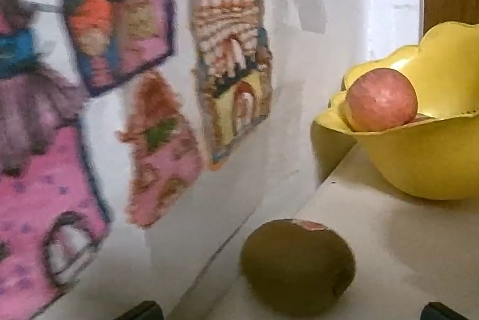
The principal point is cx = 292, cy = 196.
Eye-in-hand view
position of the brown kiwi wrt camera, x forward, y left, z up, units centimeters?
(20.5, -0.3, -3.2)
What is the 3D position of the red apple relative to the camera, given as x, y, z in centimeters with axes x forward, y left, z up?
(30.9, -7.2, 8.5)
